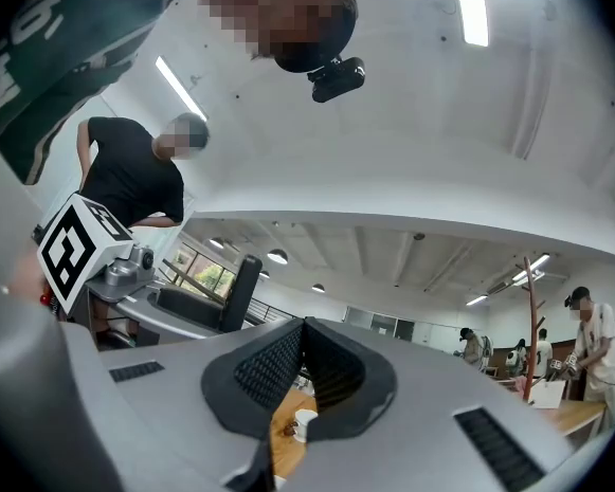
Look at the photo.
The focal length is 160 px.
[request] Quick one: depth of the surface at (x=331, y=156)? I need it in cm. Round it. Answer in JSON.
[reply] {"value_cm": 207}
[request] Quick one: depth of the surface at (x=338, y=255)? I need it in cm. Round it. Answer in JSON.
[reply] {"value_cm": 527}
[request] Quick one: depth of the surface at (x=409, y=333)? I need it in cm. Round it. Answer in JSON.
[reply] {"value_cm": 497}
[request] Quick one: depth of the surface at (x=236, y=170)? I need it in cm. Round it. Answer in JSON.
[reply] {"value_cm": 309}
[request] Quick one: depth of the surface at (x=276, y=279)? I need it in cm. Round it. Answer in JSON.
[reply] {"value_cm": 745}
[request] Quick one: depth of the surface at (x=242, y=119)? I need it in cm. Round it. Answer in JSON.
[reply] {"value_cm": 230}
